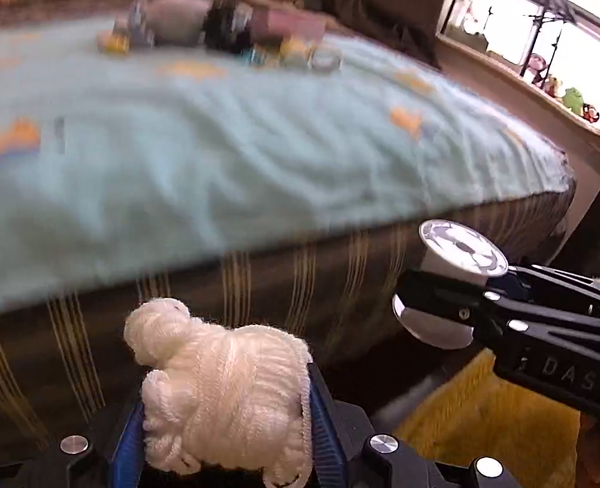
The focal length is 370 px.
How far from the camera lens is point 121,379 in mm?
160

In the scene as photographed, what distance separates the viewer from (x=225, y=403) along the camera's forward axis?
0.305 feet

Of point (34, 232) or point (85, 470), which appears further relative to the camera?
point (34, 232)

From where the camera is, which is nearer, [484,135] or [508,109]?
[484,135]

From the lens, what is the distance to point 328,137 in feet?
0.730

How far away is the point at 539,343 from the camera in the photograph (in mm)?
92

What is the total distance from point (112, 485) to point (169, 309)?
0.064 metres

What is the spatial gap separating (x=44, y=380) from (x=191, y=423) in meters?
0.098

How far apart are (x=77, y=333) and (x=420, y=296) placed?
15.4 cm

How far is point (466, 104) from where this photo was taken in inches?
20.56

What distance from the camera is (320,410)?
0.292 feet

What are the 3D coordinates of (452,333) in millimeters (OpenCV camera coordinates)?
(76, 41, 167)

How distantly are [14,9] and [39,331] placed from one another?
131.2 centimetres

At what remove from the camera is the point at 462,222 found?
28.8 centimetres

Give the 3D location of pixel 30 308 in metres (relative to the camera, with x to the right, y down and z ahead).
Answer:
(-0.107, 0.024, 0.117)

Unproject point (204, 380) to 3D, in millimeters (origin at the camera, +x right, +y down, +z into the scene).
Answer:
(-26, 38, 96)

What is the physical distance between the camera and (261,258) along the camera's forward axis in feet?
0.590

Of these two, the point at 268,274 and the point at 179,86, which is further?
the point at 179,86

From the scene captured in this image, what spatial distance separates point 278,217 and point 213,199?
0.034 m

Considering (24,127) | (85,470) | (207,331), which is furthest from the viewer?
(24,127)

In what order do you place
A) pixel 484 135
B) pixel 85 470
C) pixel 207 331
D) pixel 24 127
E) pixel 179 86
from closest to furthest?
pixel 85 470, pixel 207 331, pixel 24 127, pixel 179 86, pixel 484 135

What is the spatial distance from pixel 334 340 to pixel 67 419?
18.5 centimetres

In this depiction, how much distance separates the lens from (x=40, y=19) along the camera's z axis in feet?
1.756
